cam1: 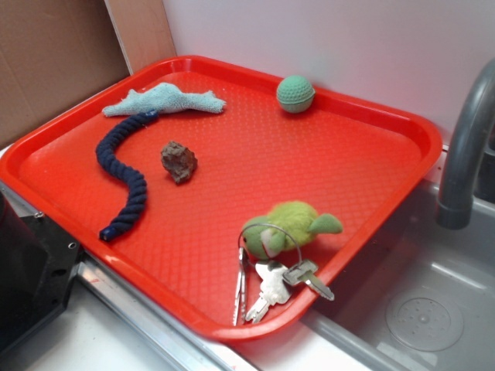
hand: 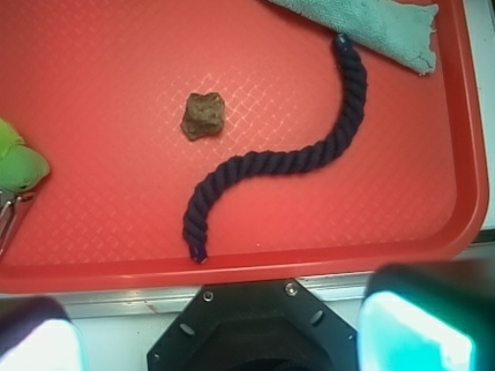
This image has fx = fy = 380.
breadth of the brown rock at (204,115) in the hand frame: 0.031 meters
